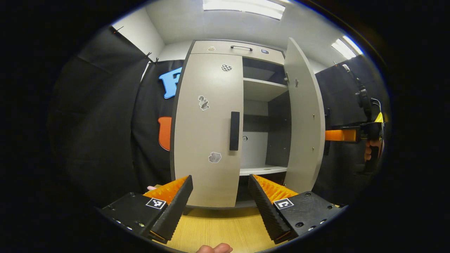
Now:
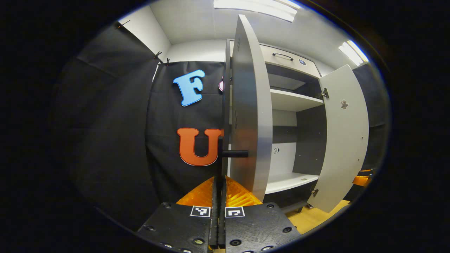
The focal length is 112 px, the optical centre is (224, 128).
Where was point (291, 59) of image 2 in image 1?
[251, 50]
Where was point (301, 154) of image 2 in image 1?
[271, 144]
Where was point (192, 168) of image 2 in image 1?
[167, 153]
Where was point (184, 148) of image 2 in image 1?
[162, 135]
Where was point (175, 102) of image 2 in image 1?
[159, 95]
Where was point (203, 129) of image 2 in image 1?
hidden
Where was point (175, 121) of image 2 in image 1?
[158, 111]
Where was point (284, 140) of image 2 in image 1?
[254, 129]
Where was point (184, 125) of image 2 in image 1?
[164, 114]
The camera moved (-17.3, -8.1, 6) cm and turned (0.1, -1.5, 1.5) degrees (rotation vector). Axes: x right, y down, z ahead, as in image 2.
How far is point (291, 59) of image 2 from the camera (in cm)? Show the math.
Same point in image 1: (251, 50)
Lens distortion: too large to triangulate
Estimated depth ≈ 35.5 cm
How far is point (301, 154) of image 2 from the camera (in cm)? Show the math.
Same point in image 1: (271, 144)
Lens distortion: too large to triangulate
Estimated depth ≈ 57.1 cm
